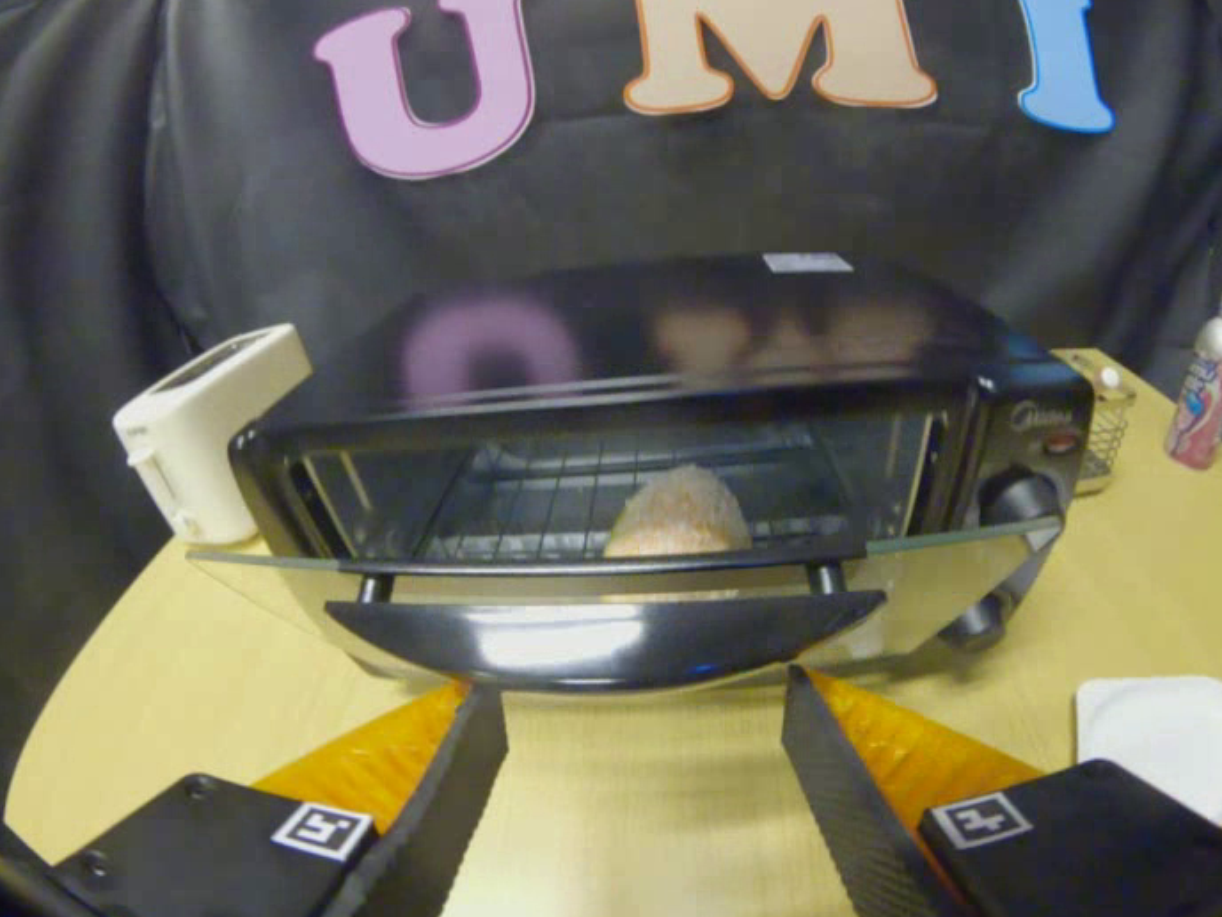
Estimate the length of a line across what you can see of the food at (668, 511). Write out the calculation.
True size ≈ 4.7 cm
Endpoints: (618, 514), (738, 507)
Size in the image = √((738 - 618)² + (514 - 507)²) = 120 px
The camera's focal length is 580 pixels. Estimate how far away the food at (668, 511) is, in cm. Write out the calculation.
Distance = focal length · true size / size in the image = 580 · 4.7 / 120 = 22.7 cm
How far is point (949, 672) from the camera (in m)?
0.268
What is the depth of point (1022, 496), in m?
0.175
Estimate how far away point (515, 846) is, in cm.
20.1
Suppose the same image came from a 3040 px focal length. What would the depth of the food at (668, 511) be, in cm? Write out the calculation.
Distance = focal length · true size / size in the image = 3040 · 4.7 / 120 = 119.1 cm
